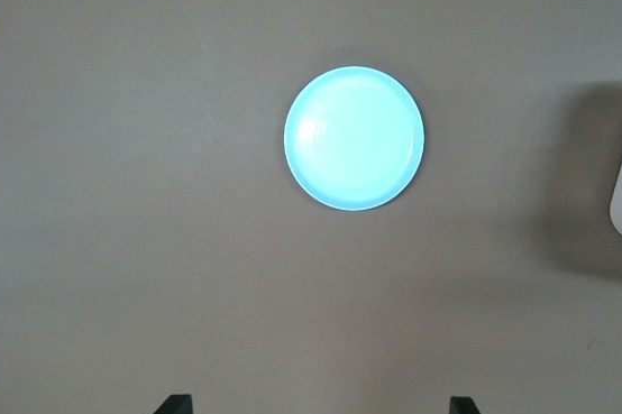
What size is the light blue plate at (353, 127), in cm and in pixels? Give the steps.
Actual size ≈ 18.4 cm
Edges: (304, 188), (403, 89)
Apparent size = √((403 - 304)² + (188 - 89)²) = 140 px
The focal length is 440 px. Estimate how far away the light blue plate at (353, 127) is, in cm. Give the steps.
Distance = focal length · actual size / apparent size = 440 · 18.4 / 140 = 57.8 cm
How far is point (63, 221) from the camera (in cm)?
64.0
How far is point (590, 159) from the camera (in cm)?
58.1
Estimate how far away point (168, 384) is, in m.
0.689
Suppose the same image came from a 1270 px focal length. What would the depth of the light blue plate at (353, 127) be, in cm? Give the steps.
Distance = focal length · actual size / apparent size = 1270 · 18.4 / 140 = 166.9 cm
